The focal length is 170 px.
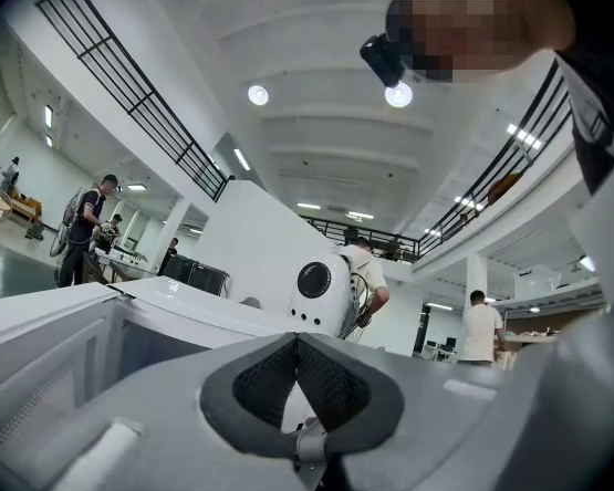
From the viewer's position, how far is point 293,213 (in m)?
3.73

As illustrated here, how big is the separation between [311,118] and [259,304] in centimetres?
515.6

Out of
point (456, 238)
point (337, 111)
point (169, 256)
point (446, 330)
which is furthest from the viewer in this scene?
point (446, 330)

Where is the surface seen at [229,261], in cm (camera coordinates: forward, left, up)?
(340.1, 168.1, -33.9)

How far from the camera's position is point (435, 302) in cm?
550.0

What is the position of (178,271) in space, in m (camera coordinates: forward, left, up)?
(2.869, 2.624, -0.509)

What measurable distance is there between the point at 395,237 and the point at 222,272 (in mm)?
4675

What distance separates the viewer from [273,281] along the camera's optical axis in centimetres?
320.9

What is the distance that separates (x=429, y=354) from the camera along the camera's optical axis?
5645mm

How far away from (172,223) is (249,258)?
1960mm

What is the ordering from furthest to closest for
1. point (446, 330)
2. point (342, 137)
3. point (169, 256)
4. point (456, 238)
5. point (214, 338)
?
point (446, 330) > point (342, 137) > point (169, 256) > point (456, 238) > point (214, 338)

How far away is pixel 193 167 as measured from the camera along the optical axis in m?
3.38

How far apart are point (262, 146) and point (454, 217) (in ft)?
19.88

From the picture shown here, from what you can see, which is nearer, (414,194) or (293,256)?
(293,256)

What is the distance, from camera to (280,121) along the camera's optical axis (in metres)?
4.55

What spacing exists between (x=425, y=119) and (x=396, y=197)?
291.2cm

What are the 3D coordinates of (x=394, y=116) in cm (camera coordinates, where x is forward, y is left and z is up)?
(357.9, -232.9, 344.3)

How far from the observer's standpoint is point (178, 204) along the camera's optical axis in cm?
315.7

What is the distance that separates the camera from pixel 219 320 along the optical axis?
8.28 inches

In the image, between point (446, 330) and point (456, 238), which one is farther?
point (446, 330)

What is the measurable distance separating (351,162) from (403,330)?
5.62 metres

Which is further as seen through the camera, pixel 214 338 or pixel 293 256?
pixel 293 256

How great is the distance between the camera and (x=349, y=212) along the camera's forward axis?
735.7 cm
